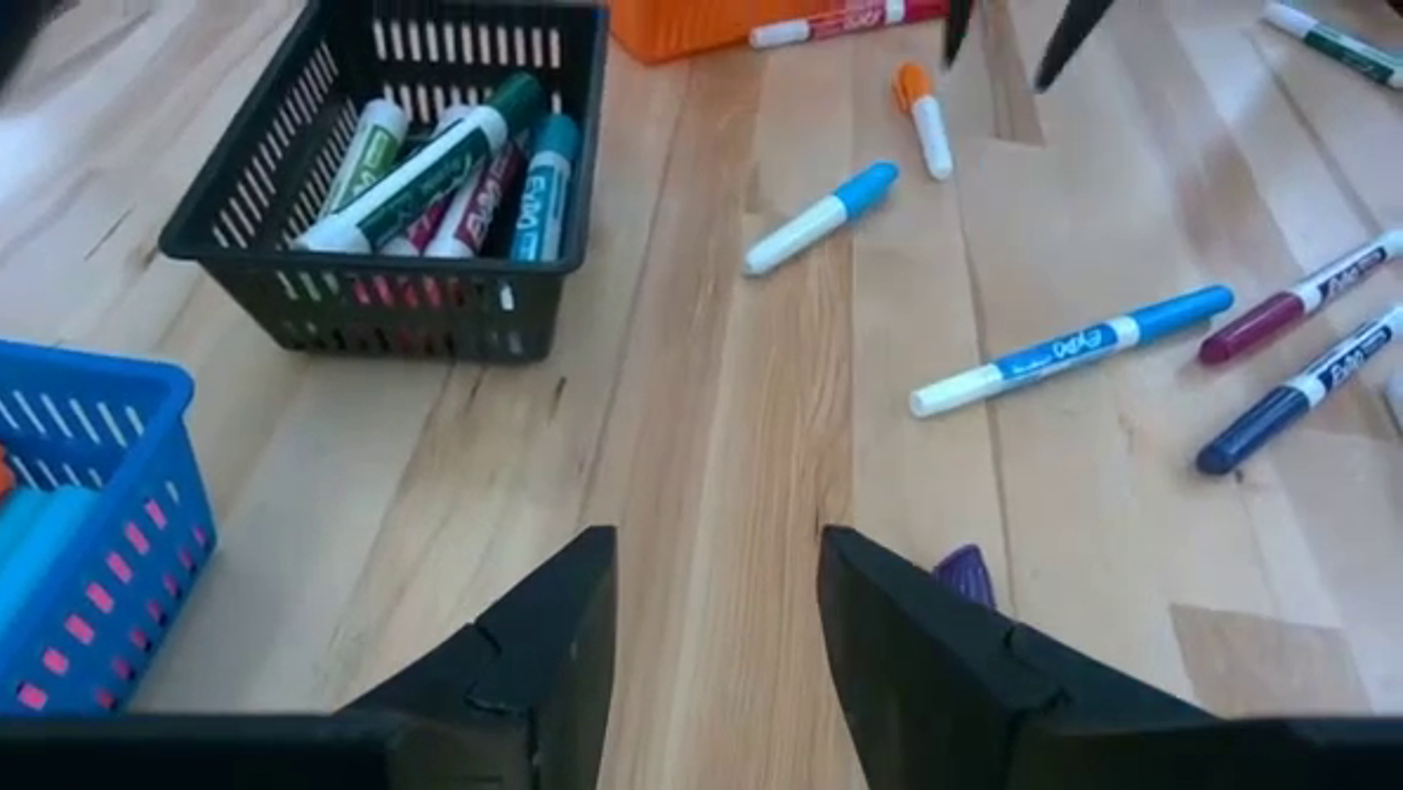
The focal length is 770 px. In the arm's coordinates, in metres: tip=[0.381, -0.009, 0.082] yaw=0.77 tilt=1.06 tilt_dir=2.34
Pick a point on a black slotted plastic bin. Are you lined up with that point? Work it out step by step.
Black slotted plastic bin: pixel (420, 50)
Going straight down, the gripper lands at: (698, 766)
Error right in the picture: about -0.100 m
Error up in the picture: about 0.250 m
Picture right, in the arm's axes = (cos(yaw), sin(yaw)) = (cos(0.77), sin(0.77)) = (0.718, 0.696)
Picture up, in the arm's axes = (-sin(yaw), cos(yaw)) = (-0.696, 0.718)
Move = error right * picture right + error up * picture up = -0.100 * (0.718, 0.696) + 0.250 * (-0.696, 0.718) = (-0.246, 0.110) m
Goal = tip + move = (0.381, -0.009) + (-0.246, 0.110) = (0.135, 0.101) m
Length of the move = sqrt((-0.246)^2 + 0.110^2) = 0.269 m
Lined up (within 0.02 m)? 0.269 >= 0.02, so no
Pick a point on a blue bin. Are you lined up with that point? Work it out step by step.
Blue bin: pixel (78, 411)
Going straight down, the gripper lands at: (698, 766)
Error right in the picture: about -0.147 m
Error up in the picture: about 0.065 m
Picture right, in the arm's axes = (cos(yaw), sin(yaw)) = (cos(0.77), sin(0.77)) = (0.718, 0.696)
Picture up, in the arm's axes = (-sin(yaw), cos(yaw)) = (-0.696, 0.718)
Move = error right * picture right + error up * picture up = -0.147 * (0.718, 0.696) + 0.065 * (-0.696, 0.718) = (-0.151, -0.056) m
Goal = tip + move = (0.381, -0.009) + (-0.151, -0.056) = (0.230, -0.065) m
Length of the move = sqrt((-0.151)^2 + (-0.056)^2) = 0.161 m
Lined up (within 0.02 m)? 0.161 >= 0.02, so no
